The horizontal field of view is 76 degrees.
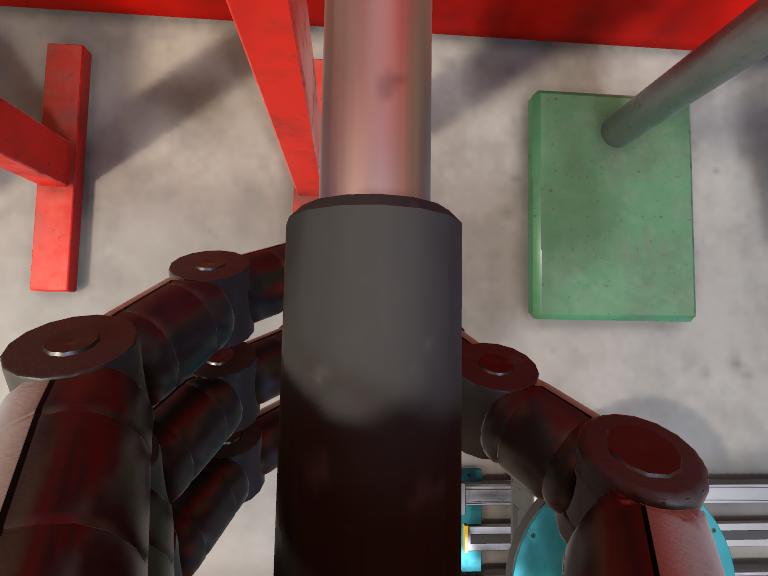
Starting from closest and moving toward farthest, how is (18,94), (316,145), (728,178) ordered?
(316,145) < (18,94) < (728,178)

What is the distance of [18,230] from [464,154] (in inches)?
41.18

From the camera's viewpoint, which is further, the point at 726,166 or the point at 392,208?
the point at 726,166

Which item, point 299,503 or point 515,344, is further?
point 515,344

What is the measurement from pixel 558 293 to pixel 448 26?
0.691 meters

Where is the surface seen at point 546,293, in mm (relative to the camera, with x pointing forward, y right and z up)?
(1136, 375, -13)

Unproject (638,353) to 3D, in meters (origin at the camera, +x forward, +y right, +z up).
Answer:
(1.205, 0.623, -0.160)

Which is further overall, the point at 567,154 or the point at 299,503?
the point at 567,154

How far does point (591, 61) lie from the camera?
125.0cm

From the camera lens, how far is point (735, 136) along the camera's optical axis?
1.267m

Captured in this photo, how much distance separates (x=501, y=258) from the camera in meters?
1.195

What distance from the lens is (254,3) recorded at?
0.448 metres

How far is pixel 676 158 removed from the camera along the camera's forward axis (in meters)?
1.185

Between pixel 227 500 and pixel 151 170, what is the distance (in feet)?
3.922

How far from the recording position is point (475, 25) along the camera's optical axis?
118.1 centimetres

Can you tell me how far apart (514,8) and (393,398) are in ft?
4.167

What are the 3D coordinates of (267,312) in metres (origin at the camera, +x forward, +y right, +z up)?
(0.109, -0.026, -0.005)

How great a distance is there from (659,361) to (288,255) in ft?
4.401

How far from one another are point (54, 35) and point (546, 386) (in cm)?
145.3

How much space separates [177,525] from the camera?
0.099 meters

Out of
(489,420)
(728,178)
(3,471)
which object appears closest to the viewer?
(3,471)

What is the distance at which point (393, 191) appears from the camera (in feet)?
0.233

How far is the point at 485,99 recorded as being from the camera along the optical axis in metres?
1.221
